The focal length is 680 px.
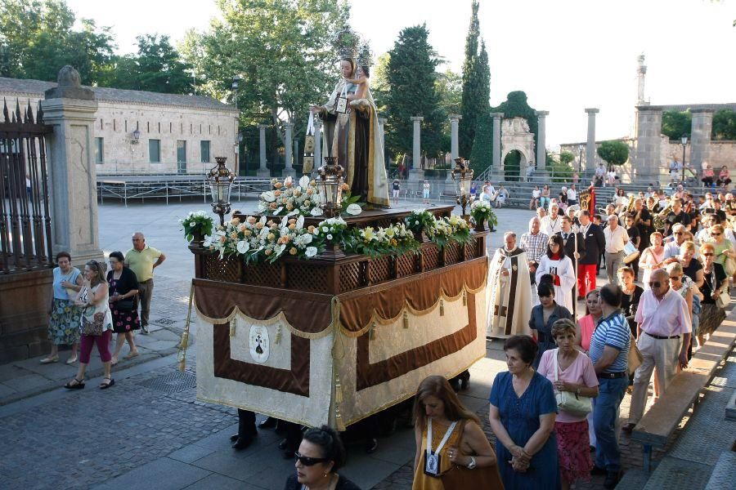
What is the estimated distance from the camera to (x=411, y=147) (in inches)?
2213

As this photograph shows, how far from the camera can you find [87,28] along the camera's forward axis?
59.2 meters

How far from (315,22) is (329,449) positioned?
54434mm

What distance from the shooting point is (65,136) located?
10273 millimetres

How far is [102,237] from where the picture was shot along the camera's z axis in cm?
2356

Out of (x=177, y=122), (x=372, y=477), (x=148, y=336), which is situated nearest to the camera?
(x=372, y=477)

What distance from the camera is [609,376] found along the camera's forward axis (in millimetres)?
5980

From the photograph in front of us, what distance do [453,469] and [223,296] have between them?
3.49m

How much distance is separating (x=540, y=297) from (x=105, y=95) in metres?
45.8

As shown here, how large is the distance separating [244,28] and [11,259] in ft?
153

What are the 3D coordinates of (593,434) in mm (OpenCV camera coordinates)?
(2197, 1846, 6602)

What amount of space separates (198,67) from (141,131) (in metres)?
12.4

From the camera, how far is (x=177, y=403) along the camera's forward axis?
8.31m

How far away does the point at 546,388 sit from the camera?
4590 millimetres

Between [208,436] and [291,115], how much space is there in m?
51.8

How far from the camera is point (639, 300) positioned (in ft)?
27.3

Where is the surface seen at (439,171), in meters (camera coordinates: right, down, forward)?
(5.61, -5.80, 53.09)

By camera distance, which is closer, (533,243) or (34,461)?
(34,461)

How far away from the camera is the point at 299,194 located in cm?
755

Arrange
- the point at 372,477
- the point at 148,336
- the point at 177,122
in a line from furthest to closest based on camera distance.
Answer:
the point at 177,122
the point at 148,336
the point at 372,477

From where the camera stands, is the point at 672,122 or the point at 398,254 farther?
the point at 672,122

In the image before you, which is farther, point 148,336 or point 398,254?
point 148,336

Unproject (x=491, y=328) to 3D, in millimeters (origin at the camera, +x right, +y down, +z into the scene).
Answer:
(1998, 1361, 10992)
